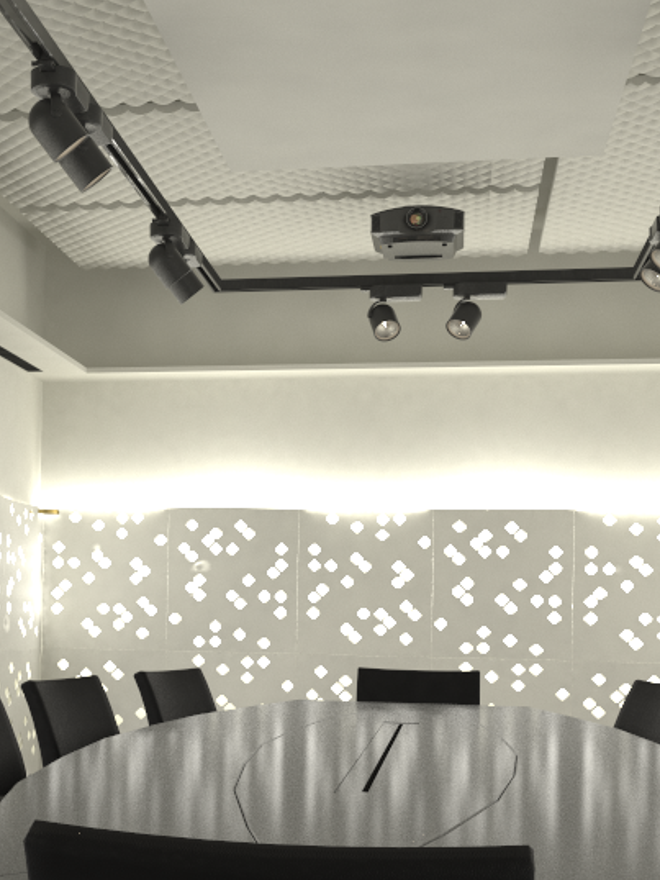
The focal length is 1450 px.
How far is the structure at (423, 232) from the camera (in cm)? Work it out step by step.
Opposite edges: (371, 233), (463, 231)
Actual span ~ 33.7 cm
Apparent span = sqrt((463 - 371)**2 + (233 - 231)**2) = 92 px
Distance from the camera = focal length * actual span / apparent span = 1450 * 33.7 / 92 = 531.1 cm
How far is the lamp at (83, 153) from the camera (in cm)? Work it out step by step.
Opposite edges: (62, 169), (110, 131)
Actual span ~ 13.9 cm
Apparent span = sqrt((110 - 62)**2 + (169 - 131)**2) = 61 px
Distance from the camera = focal length * actual span / apparent span = 1450 * 13.9 / 61 = 330.4 cm
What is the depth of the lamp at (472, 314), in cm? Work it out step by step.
Opposite edges: (453, 293), (506, 293)
Actual span ~ 17.9 cm
Apparent span = 506 - 453 = 53 px
Distance from the camera = focal length * actual span / apparent span = 1450 * 17.9 / 53 = 489.7 cm
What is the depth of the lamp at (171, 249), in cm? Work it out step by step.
Opposite edges: (154, 216), (187, 278)
Actual span ~ 20.6 cm
Apparent span = sqrt((187 - 154)**2 + (278 - 216)**2) = 70 px
Distance from the camera = focal length * actual span / apparent span = 1450 * 20.6 / 70 = 426.7 cm
